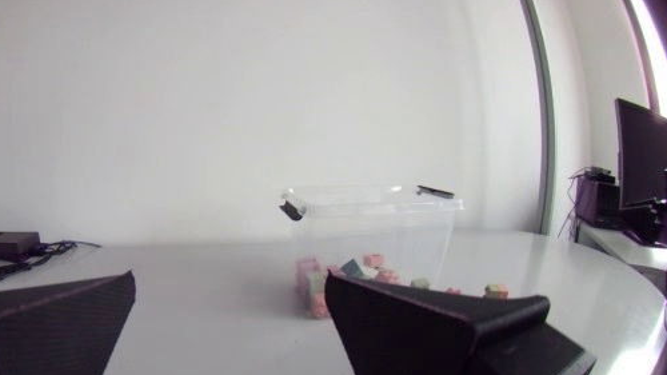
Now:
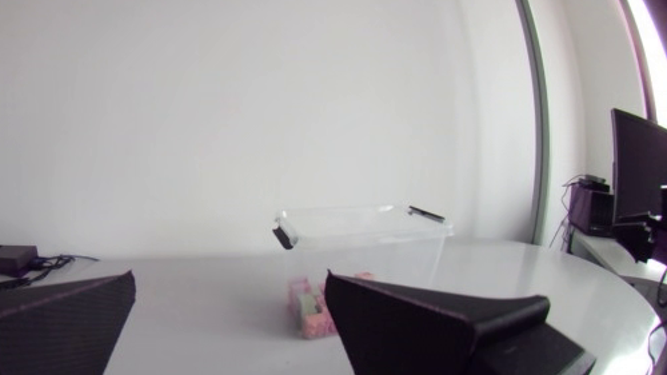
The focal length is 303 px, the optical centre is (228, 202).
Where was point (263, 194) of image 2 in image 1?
[269, 179]
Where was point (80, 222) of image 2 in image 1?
[83, 207]
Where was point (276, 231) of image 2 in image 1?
[284, 207]
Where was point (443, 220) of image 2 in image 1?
[453, 196]
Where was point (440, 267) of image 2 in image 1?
[449, 254]
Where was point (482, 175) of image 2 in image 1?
[488, 165]
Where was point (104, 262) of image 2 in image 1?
[107, 248]
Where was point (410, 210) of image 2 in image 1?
[418, 189]
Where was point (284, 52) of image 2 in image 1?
[289, 38]
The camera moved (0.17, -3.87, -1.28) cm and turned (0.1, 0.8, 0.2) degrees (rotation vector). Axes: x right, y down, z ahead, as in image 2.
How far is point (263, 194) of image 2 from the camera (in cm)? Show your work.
Same point in image 1: (269, 179)
Lens distortion: small
Without the rotation = (269, 179) rotated by (-0.1, -0.8, -0.2) degrees = (265, 179)
Shift in y = 179 - 194 = -15 px
Pixels from centre = 179 - 202 = -23 px
Depth = (focal length · move down - pixels from centre · move ahead) / shift = (303 · (-3.87) - (-23) · (-1.28)) / (-15) = (-1172.61 - 29.44) / (-15) = -1202.05 / (-15) = 80.1 cm
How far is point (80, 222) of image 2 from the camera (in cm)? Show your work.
Same point in image 1: (83, 207)
Lens distortion: too large to triangulate
Estimated depth ≈ 79.0 cm
